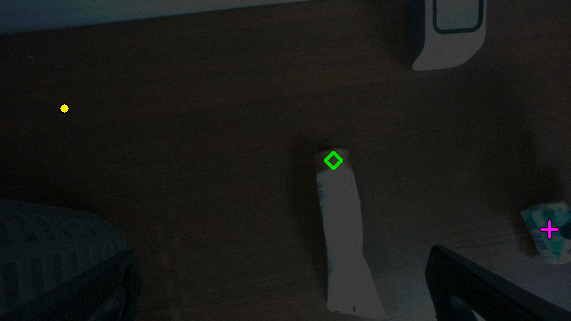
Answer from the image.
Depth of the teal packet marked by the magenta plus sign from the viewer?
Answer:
38.8 centimeters
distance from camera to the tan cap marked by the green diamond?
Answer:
38.2 centimeters
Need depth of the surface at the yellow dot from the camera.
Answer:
40.7 centimeters
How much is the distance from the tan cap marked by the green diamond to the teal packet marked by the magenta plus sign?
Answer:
30.9 centimeters
